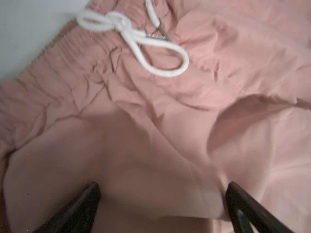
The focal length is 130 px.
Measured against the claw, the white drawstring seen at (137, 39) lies left.
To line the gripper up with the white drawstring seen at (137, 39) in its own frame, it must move 90 millimeters up.
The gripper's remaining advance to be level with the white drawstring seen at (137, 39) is 77 millimeters.
